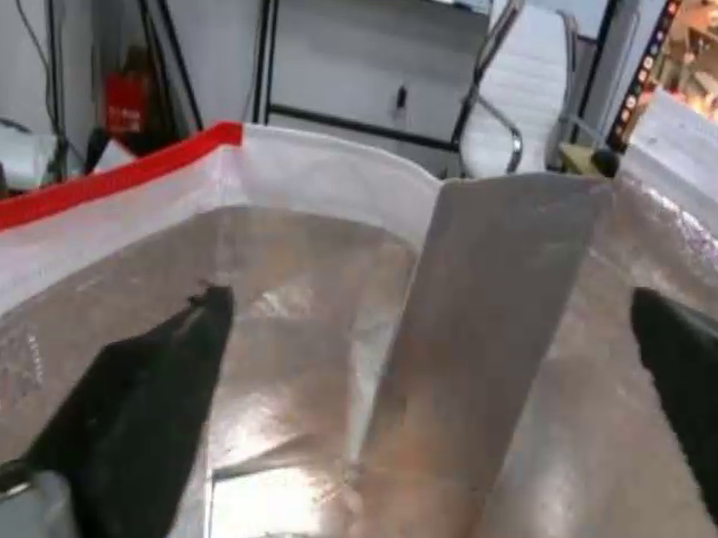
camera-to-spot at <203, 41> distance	271.9 cm
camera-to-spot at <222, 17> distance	269.1 cm
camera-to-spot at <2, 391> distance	18.8 cm
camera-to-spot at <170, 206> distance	22.0 cm
